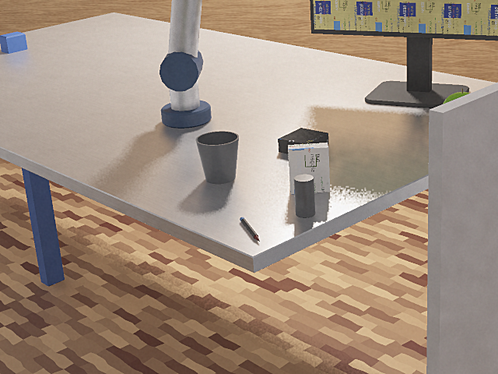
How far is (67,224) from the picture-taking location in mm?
3674

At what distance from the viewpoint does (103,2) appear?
4.42 m

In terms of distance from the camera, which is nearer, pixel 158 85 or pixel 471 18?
pixel 471 18

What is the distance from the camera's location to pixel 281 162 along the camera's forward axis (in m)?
1.81

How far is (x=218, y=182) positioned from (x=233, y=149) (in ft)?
0.24

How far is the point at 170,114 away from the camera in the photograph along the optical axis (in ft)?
6.71

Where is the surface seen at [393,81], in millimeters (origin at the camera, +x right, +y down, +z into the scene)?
(360, -263, 2256)

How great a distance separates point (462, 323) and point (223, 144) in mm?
645

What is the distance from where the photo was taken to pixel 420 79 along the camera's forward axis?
2147 millimetres

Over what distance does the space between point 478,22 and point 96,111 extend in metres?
0.93

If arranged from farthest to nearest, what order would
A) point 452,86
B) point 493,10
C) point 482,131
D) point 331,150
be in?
point 452,86, point 493,10, point 331,150, point 482,131

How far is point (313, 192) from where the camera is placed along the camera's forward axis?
1544 mm

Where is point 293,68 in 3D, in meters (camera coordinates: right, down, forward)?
(0.122, -0.324, 2.475)

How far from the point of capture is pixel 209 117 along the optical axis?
208.0 cm

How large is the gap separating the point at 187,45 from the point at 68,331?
125.7cm

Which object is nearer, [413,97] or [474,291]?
[474,291]

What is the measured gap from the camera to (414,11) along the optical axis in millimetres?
2083
